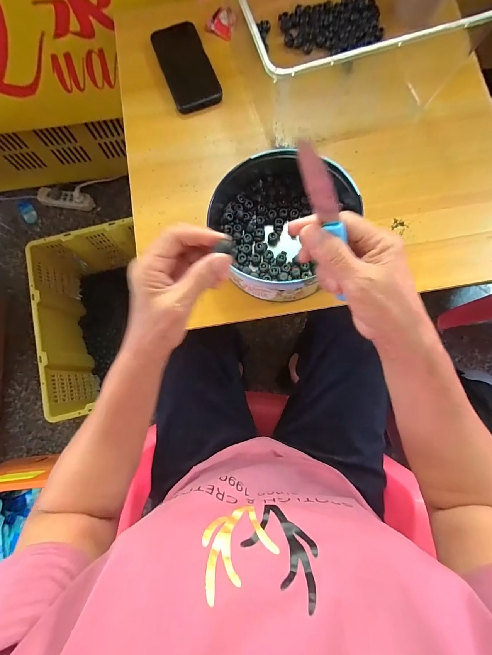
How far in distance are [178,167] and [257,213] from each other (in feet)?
0.504

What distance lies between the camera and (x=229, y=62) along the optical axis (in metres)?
0.472

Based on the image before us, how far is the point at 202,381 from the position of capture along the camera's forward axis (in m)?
0.498

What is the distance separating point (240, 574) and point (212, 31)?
732 millimetres

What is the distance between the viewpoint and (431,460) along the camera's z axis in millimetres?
288

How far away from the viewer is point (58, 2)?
50.9cm

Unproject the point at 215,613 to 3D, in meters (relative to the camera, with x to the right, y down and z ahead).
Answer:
(-0.018, 0.168, 0.169)

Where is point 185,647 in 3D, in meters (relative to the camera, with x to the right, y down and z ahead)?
(-0.032, 0.170, 0.153)

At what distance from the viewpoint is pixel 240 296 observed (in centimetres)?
42.1

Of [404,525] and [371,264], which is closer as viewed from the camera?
[371,264]

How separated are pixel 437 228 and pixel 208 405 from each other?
0.460m

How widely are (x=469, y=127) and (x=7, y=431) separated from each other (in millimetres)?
1345

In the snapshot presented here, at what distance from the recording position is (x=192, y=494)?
0.256 metres

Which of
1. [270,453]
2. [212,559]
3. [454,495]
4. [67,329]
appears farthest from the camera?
[67,329]

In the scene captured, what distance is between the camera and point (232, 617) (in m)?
0.168

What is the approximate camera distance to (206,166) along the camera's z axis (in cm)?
45.4

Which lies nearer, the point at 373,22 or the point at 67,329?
the point at 373,22

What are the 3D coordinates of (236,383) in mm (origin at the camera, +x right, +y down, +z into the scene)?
(-18, 105, 539)

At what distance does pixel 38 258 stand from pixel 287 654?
35.42 inches

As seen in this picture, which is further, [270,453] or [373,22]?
[373,22]

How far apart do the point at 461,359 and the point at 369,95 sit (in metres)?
0.789

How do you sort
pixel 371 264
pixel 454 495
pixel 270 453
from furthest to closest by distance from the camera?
pixel 270 453 → pixel 454 495 → pixel 371 264

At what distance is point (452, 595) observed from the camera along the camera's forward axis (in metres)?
0.181
